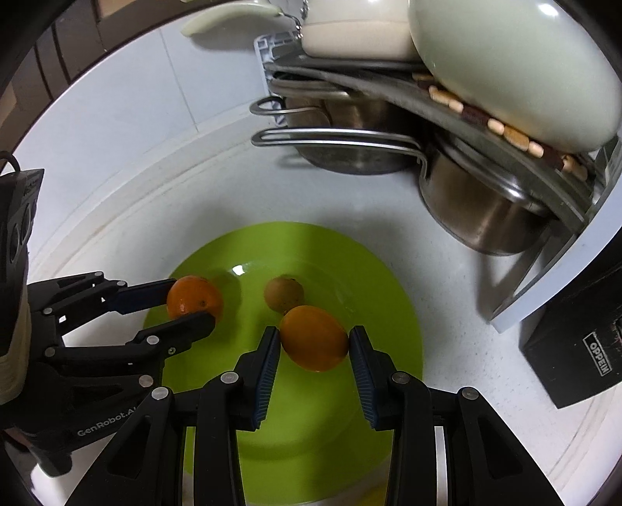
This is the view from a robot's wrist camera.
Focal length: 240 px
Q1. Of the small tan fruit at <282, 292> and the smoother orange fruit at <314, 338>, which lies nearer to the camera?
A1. the smoother orange fruit

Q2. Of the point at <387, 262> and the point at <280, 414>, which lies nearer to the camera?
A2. the point at <280, 414>

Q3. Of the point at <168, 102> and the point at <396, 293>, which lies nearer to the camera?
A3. the point at <396, 293>

